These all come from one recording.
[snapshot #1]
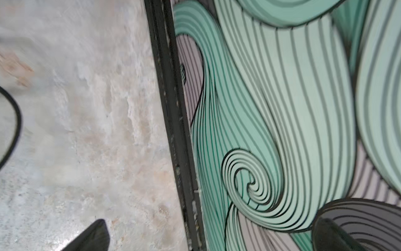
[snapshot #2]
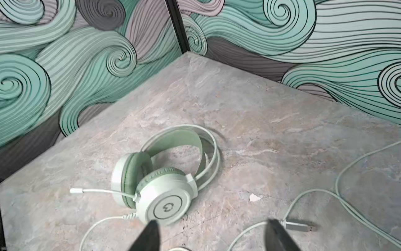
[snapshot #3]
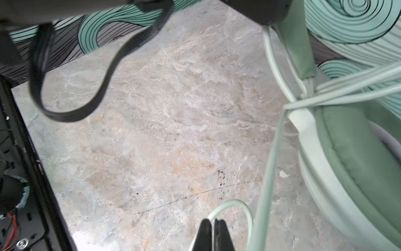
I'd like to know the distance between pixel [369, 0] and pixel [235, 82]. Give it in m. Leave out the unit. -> 0.348
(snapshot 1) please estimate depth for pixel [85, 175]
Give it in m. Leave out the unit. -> 0.259
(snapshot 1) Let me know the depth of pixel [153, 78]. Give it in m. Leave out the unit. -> 0.297
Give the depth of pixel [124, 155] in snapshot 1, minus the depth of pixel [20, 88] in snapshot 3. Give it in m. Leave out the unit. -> -0.255
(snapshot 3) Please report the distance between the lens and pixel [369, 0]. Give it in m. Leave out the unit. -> 0.436
